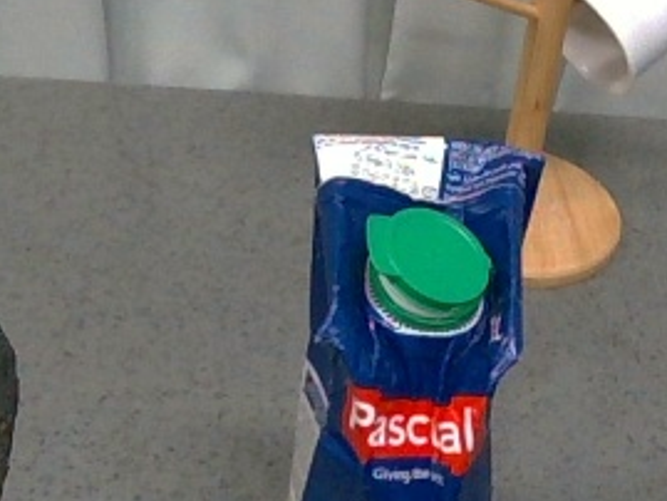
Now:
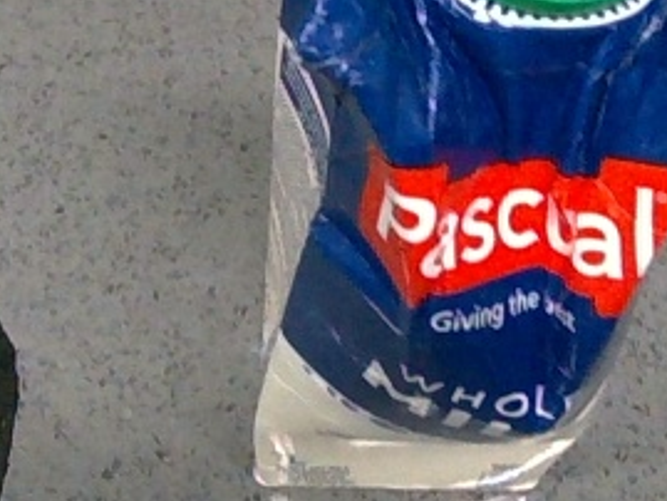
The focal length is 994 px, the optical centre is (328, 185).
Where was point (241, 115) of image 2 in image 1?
[270, 441]
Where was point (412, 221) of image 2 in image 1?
[364, 415]
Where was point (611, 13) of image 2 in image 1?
[452, 330]
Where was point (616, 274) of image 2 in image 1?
[458, 450]
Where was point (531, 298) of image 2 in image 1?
[424, 472]
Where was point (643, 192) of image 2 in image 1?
[466, 409]
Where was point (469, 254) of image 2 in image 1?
[392, 441]
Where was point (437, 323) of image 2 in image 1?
[376, 473]
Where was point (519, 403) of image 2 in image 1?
out of view
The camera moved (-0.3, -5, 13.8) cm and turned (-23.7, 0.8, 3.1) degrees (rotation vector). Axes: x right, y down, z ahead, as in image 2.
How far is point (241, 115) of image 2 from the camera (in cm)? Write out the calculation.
Match in image 1: (270, 441)
Lens distortion: small
Corrected for the turn = (270, 441) rotated by (23.7, -0.8, -3.1) degrees = (260, 26)
Parallax in y = 26 - 115 = -89 px
Pixels from centre = 26 - 185 = -159 px
Depth = (focal length × move down - pixels from centre × move ahead) / parallax = (994 × (-5) - (-159) × 13.8) / (-89) = (-4970 - (-2194.2)) / (-89) = -2775.8 / (-89) = 31.2 cm
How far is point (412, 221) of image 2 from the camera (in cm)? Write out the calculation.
Match in image 1: (364, 415)
Lens distortion: small
Corrected for the turn = (364, 415) rotated by (23.7, -0.8, -3.1) degrees = (351, -4)
Parallax in y = -4 - 221 = -225 px
Pixels from centre = -4 - 185 = -189 px
Depth = (focal length × move down - pixels from centre × move ahead) / parallax = (994 × (-5) - (-189) × 13.8) / (-225) = (-4970 - (-2608.2)) / (-225) = -2361.8 / (-225) = 10.5 cm
